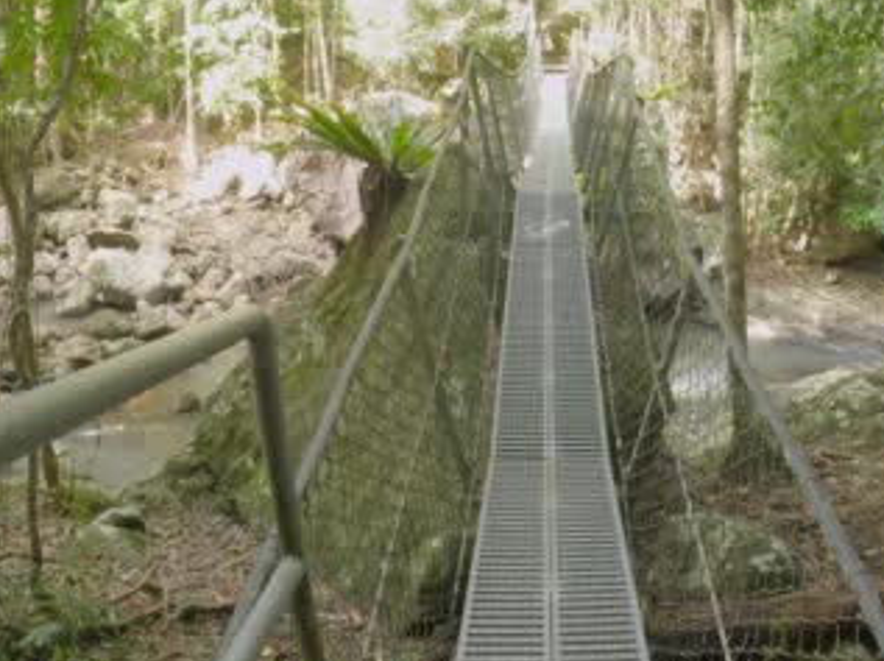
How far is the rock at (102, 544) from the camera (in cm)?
416.4
